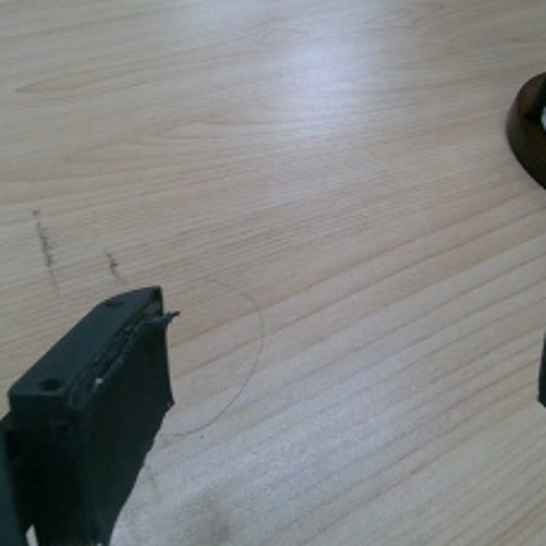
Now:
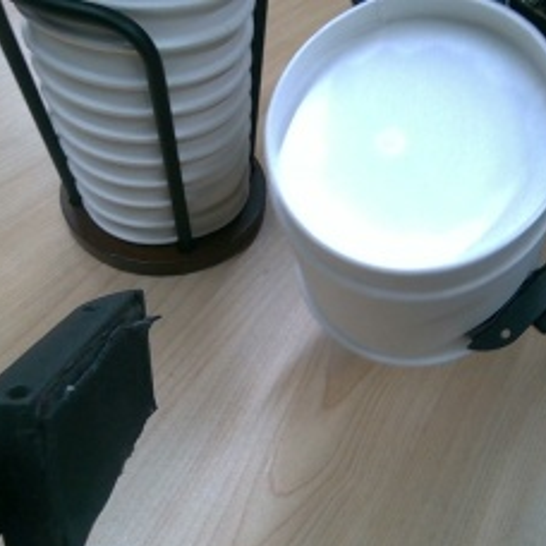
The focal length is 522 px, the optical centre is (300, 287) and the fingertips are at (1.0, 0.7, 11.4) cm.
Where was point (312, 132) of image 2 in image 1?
out of view
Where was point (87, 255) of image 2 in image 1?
[525, 173]
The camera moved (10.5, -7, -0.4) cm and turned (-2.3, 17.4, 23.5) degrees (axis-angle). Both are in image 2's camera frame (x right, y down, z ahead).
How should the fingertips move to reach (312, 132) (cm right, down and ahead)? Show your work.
Match in image 1: out of view, so can't triangulate
Estimated depth ≈ 12.9 cm
Right of the camera = (x - centre x) × depth / focal length = (312 - 300) × 12.9 / 522 = 0.3 cm
Down from the camera = (y - centre y) × depth / focal length = (132 - 287) × 12.9 / 522 = -3.8 cm
Offset = (right, down, depth) - fingertips = (0.3, -3.8, 12.9) - (1.0, 0.7, 11.4) = (-0.7, -4.5, 1.5) cm
Between the fingers? no
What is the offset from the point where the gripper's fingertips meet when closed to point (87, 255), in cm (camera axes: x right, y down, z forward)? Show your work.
Match in image 1: (525, 173)
Lens distortion: small
Without the rotation = (525, 173) rotated by (2.3, -17.4, -23.5) degrees = (297, 114)
Disparity in x = 297 - 87 = 210 px
Pixels from centre = 297 - 300 = -3 px
Depth = (focal length × move right - pixels from centre × move ahead) / disparity = (522 × 10.5 - (-3) × (-0.4)) / 210 = (5481 - 1.2) / 210 = 5479.8 / 210 = 26.1 cm
Right of the camera = (x - centre x) × depth / focal length = (87 - 300) × 26.1 / 522 = -10.7 cm
Down from the camera = (y - centre y) × depth / focal length = (255 - 287) × 26.1 / 522 = -1.6 cm
Offset = (right, down, depth) - fingertips = (-10.7, -1.6, 26.1) - (1.0, 0.7, 11.4) = (-11.7, -2.3, 14.7) cm
Between the fingers? no
